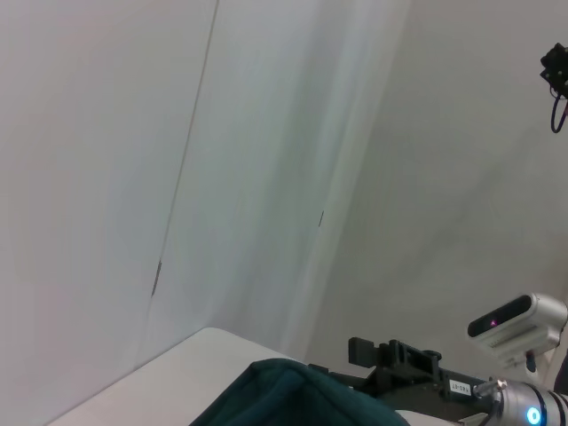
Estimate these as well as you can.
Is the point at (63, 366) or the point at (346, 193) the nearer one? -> The point at (63, 366)
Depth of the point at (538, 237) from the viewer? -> 164.7 centimeters
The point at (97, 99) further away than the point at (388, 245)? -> Nope
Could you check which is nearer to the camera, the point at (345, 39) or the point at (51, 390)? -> The point at (51, 390)
